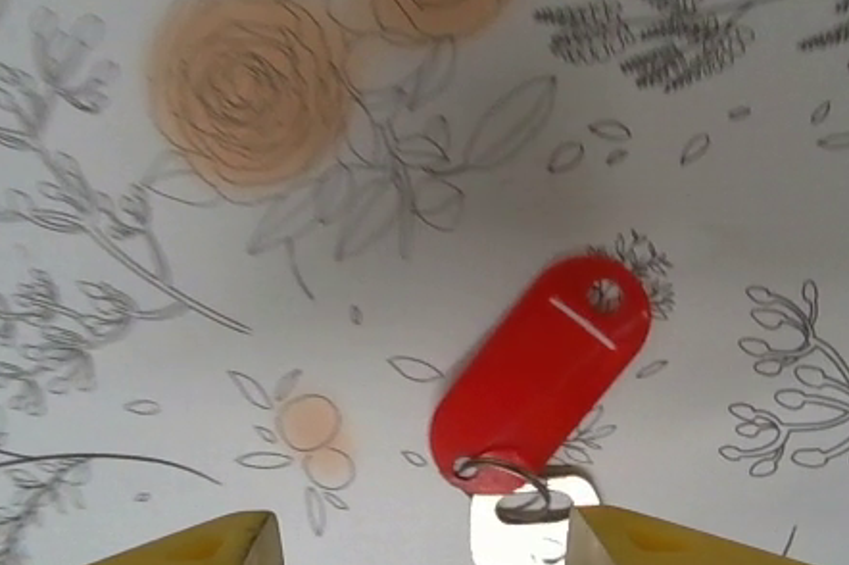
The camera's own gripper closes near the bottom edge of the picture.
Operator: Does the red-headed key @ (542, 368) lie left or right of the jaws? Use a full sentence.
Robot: In this image, the red-headed key @ (542, 368) sits on the gripper's right.
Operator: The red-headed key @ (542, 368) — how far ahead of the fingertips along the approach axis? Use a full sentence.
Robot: Ignoring sideways offset, the red-headed key @ (542, 368) is ahead of the fingertips along the gripper's pointing direction by 4.2 cm.
